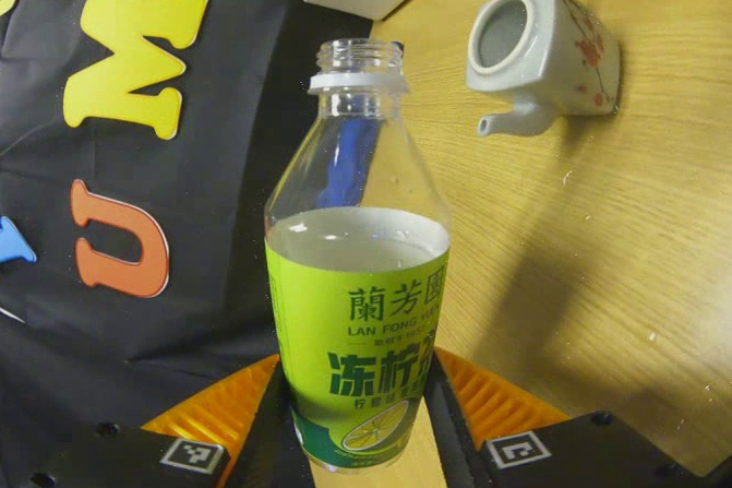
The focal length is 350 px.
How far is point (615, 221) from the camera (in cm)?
12.4
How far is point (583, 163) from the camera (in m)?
0.147
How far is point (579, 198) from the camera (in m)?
0.147
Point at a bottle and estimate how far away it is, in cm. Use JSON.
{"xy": [354, 210], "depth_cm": 9.1}
